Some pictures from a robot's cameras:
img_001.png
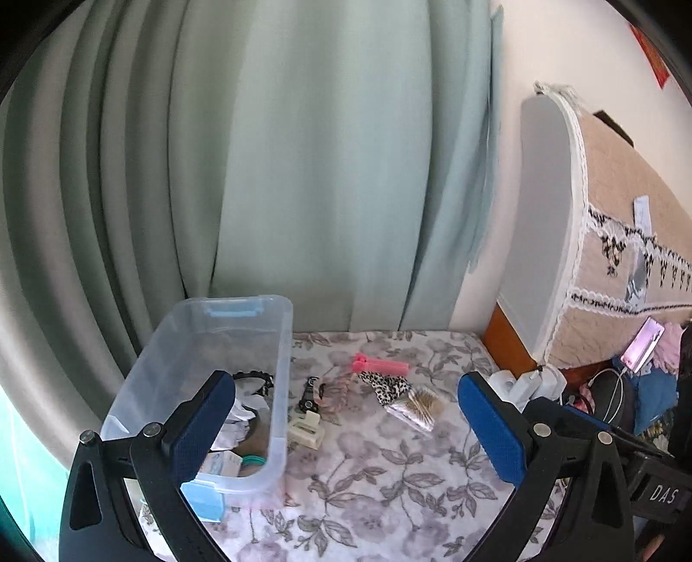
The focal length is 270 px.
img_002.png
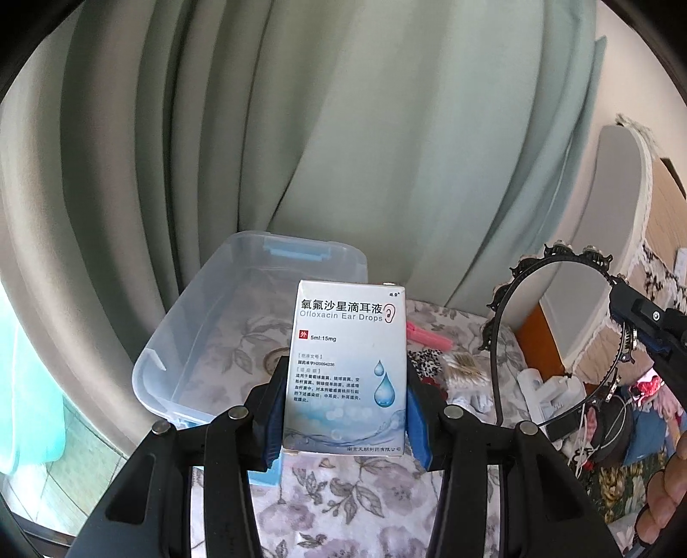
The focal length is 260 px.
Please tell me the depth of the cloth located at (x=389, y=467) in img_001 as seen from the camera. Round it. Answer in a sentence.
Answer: The cloth located at (x=389, y=467) in img_001 appears at a camera distance of 33 centimeters.
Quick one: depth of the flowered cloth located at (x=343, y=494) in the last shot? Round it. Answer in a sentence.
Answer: Along the camera's viewing axis, the flowered cloth located at (x=343, y=494) in the last shot is 26 centimeters out.
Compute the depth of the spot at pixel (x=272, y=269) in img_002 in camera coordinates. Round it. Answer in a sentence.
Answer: The spot at pixel (x=272, y=269) in img_002 is at a depth of 41 centimeters.
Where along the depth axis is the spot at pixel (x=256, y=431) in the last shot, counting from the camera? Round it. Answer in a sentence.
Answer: The spot at pixel (x=256, y=431) in the last shot sits 7 centimeters from the camera.
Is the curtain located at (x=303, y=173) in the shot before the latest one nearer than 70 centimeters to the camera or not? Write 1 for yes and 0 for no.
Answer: 1
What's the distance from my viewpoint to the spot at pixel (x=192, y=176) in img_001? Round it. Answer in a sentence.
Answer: The spot at pixel (x=192, y=176) in img_001 lies at roughly 36 centimeters from the camera.
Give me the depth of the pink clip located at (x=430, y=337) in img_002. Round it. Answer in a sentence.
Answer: The distance between the lens and the pink clip located at (x=430, y=337) in img_002 is 48 centimeters.
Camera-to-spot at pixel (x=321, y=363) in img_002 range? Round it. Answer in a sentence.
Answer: The distance between the lens and the spot at pixel (x=321, y=363) in img_002 is 10 centimeters.
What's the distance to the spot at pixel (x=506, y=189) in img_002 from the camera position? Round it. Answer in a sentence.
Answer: Seen from the camera, the spot at pixel (x=506, y=189) in img_002 lies at a depth of 36 centimeters.
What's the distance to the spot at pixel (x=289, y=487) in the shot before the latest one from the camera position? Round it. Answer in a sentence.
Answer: From the lens, the spot at pixel (x=289, y=487) in the shot before the latest one is about 29 centimeters away.
